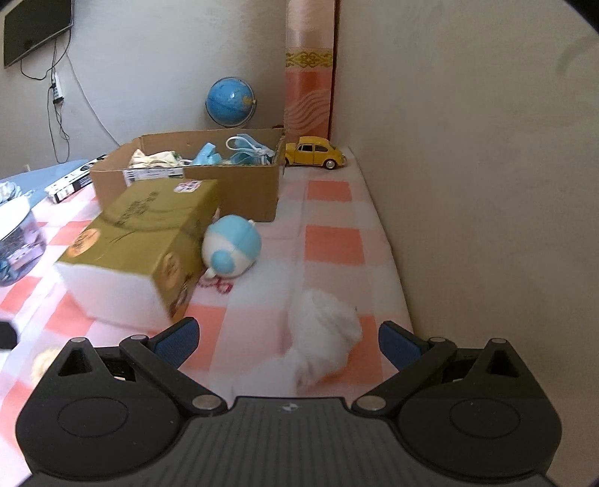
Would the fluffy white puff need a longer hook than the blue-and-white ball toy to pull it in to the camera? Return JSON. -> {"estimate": "no"}
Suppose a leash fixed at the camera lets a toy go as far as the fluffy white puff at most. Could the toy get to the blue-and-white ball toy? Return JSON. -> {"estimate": "no"}
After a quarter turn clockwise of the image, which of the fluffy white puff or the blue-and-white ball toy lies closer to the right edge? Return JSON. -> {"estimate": "the blue-and-white ball toy"}
